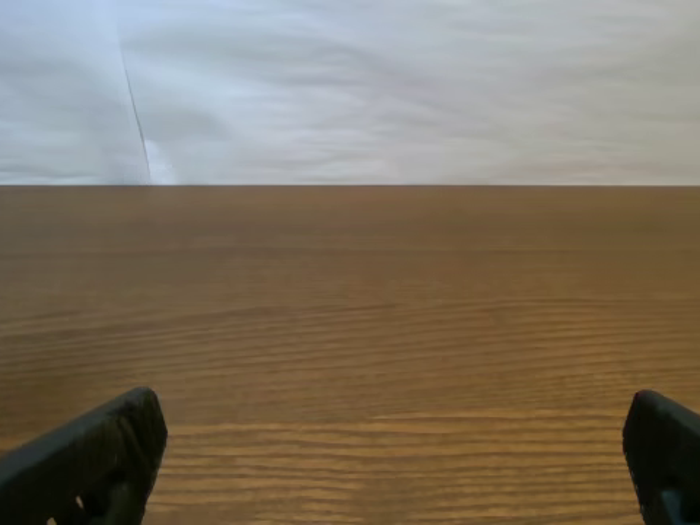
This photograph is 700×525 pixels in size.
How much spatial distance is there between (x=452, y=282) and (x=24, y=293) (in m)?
0.381

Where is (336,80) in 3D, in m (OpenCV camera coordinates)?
(-0.015, -0.216, 0.573)

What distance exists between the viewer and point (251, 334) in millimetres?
390

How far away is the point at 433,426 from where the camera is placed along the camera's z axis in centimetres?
30.8

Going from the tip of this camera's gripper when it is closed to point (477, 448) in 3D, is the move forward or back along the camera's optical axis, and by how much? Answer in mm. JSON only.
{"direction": "forward", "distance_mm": 194}

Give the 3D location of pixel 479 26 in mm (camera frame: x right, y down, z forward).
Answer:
(150, -273, 542)

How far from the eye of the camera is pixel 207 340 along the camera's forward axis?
0.384 metres

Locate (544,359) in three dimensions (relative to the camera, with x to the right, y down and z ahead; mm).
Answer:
(152, 76, 358)

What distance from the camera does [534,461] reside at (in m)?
0.283

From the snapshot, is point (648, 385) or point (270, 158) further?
point (270, 158)

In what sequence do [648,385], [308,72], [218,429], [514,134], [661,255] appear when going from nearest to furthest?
[218,429]
[648,385]
[661,255]
[308,72]
[514,134]

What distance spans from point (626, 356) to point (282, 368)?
10.56 inches

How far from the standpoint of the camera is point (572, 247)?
50.6 cm

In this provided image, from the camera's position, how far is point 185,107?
58.9cm

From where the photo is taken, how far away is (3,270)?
1.547 feet

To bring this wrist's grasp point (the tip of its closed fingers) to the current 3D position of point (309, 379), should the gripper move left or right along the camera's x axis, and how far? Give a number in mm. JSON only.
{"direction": "left", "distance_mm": 37}

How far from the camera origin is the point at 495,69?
0.567 m

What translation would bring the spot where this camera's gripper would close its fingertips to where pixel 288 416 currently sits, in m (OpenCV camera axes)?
(-0.050, 0.070, 0.220)

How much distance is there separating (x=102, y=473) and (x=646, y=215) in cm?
65.0

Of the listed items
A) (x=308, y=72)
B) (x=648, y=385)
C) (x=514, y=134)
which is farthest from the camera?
(x=514, y=134)

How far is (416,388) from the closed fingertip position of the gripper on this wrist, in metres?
0.248

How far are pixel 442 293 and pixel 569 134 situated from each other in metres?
0.339

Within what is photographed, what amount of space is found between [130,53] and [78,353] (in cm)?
35.5

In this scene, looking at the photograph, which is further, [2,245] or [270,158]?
[270,158]

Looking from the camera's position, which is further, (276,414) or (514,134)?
(514,134)

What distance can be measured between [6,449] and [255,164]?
0.413 metres

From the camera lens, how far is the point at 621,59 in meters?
0.562
